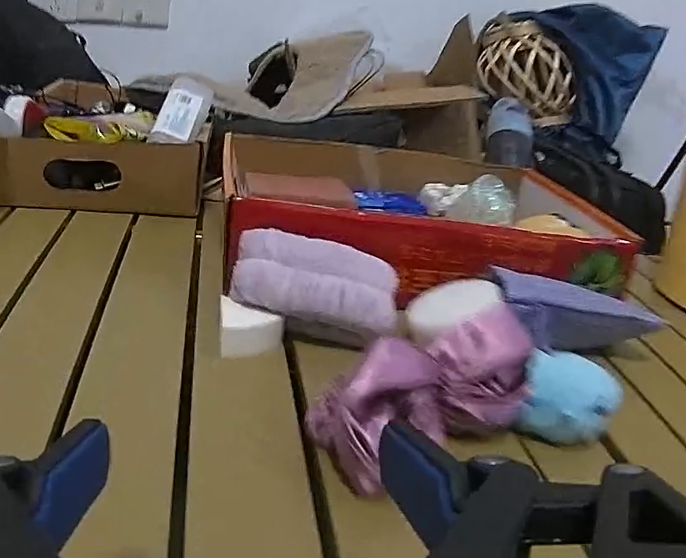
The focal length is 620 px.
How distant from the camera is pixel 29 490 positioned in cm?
9.4

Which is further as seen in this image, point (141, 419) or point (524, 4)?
point (524, 4)

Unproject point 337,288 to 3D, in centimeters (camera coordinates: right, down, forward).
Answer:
(-0.3, 0.5, 36.3)

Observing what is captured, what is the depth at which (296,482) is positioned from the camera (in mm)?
263

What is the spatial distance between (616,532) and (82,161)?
534mm

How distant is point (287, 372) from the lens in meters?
0.348

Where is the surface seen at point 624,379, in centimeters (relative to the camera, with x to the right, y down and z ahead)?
(20.3, 7.0, 40.8)

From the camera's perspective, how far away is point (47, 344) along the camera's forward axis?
326 millimetres

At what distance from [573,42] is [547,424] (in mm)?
907

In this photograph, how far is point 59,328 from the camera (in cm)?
34.4

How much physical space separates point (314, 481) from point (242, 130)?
19.06 inches

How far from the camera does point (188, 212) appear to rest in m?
0.556

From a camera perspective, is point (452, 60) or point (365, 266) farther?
point (452, 60)

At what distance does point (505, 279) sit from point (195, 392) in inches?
8.25

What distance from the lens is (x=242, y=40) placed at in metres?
1.073

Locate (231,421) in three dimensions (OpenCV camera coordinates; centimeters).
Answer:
(-5.3, 7.0, 29.5)

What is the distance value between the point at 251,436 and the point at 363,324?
10.6 cm

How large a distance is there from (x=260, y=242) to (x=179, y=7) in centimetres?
83.4

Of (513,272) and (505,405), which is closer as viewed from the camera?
(505,405)

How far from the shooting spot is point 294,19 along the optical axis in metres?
1.076

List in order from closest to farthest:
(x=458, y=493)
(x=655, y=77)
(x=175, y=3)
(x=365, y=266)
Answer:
1. (x=458, y=493)
2. (x=365, y=266)
3. (x=175, y=3)
4. (x=655, y=77)

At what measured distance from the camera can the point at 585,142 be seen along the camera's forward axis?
1.044 m

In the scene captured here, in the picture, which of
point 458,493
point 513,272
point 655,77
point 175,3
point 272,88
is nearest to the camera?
point 458,493
